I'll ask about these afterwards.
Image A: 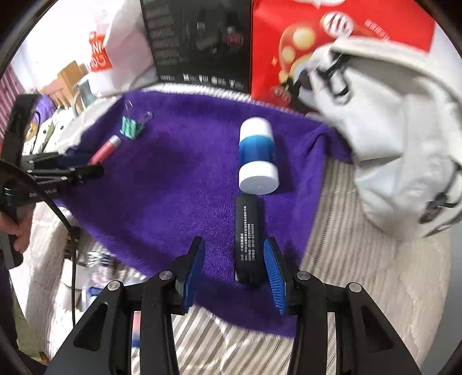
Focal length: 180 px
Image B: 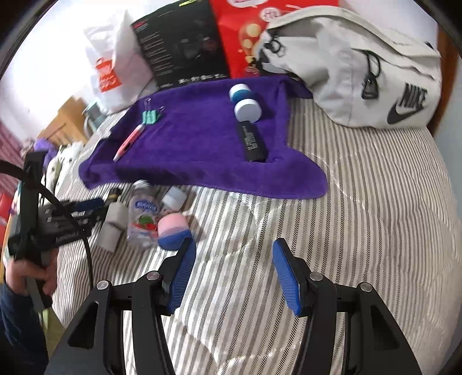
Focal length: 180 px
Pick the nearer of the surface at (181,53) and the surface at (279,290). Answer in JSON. {"result": "surface at (279,290)"}
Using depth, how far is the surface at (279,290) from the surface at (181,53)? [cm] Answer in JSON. {"result_cm": 46.8}
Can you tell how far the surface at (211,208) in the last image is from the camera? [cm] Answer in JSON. {"result_cm": 19.2}
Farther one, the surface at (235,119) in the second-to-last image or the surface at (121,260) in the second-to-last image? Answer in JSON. {"result": "surface at (235,119) in the second-to-last image"}
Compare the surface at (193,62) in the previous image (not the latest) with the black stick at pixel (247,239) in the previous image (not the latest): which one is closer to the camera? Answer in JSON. {"result": "black stick at pixel (247,239) in the previous image (not the latest)"}
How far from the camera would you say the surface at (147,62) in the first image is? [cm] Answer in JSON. {"result_cm": 25.8}
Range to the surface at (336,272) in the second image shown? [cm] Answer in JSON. {"result_cm": 13.3}
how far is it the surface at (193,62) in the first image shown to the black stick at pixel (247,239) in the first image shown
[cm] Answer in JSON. {"result_cm": 29.8}
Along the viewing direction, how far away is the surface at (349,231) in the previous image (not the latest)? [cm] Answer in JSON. {"result_cm": 15.6}
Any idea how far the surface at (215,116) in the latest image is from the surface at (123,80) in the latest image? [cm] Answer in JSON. {"result_cm": 30.8}
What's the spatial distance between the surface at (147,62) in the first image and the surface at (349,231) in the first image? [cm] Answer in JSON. {"result_cm": 44.8}
